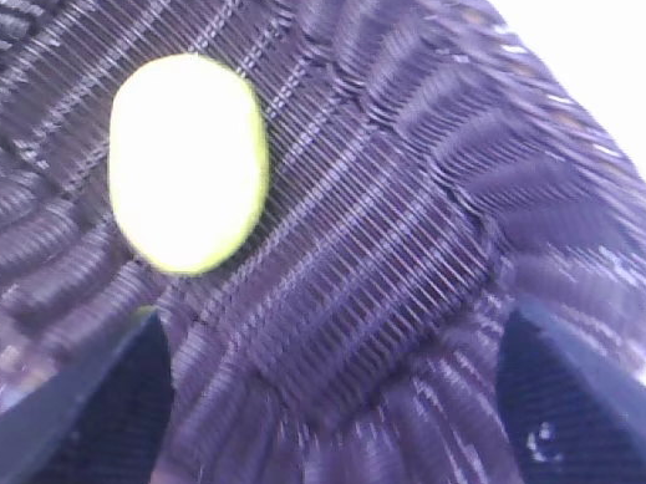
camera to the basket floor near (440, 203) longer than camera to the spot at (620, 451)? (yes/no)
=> yes
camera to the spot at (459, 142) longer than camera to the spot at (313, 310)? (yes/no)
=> no
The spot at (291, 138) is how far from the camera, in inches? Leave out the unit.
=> 11.3
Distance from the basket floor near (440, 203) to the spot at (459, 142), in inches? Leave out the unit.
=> 1.7
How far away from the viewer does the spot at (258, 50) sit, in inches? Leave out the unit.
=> 11.4
